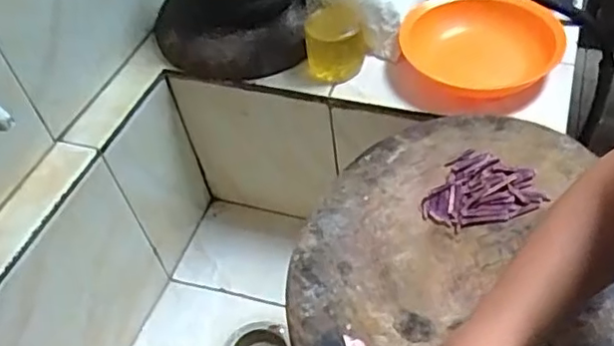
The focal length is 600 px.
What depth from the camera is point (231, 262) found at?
0.963 m

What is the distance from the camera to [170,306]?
0.930 metres

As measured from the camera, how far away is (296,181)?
927 mm

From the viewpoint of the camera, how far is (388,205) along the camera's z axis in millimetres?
587

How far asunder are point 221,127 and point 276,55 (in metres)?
0.151

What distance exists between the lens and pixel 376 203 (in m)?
0.589

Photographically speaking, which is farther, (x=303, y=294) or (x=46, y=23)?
(x=46, y=23)

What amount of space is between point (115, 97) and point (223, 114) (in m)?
0.145

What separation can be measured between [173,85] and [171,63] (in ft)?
0.105

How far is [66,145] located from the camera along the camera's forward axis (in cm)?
75.4

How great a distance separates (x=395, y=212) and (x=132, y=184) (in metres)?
0.408

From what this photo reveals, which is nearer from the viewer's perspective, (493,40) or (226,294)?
(493,40)

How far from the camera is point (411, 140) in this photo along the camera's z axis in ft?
2.095

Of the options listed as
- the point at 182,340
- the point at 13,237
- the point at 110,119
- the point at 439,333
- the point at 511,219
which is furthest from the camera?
the point at 182,340

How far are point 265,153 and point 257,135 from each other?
3.5 centimetres

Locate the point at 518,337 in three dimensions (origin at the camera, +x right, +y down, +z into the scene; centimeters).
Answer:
(11.4, 8.8, 31.0)

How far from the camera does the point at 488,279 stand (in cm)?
51.8

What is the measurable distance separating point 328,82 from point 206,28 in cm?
17.0

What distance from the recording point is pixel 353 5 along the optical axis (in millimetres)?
795

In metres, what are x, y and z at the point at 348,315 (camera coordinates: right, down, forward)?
(0.036, 0.122, 0.509)

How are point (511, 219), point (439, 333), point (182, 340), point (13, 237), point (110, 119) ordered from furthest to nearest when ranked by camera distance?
point (182, 340)
point (110, 119)
point (13, 237)
point (511, 219)
point (439, 333)

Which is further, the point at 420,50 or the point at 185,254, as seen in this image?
the point at 185,254

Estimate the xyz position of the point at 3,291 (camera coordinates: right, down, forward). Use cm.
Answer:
(-30.9, 12.4, 65.5)
